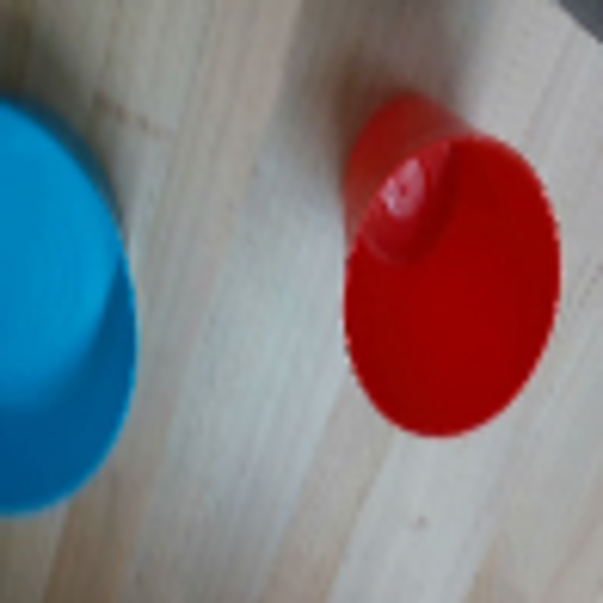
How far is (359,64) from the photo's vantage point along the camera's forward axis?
0.35m

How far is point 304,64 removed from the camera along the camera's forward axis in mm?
349

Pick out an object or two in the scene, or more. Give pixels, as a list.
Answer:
- red cup [458,273]

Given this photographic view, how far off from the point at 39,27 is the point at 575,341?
0.28 metres

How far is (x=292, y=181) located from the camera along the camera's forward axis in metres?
0.36

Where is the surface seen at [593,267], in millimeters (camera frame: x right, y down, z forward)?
(139, -12, 374)

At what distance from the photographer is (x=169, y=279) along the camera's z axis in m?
0.37

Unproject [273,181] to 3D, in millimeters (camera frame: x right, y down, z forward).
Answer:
(-13, -43, 362)

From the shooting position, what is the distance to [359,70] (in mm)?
350

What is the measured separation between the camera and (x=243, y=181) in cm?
36.2

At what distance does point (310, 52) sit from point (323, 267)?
0.250 feet

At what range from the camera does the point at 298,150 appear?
1.177 ft

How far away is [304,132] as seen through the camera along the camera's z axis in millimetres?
357
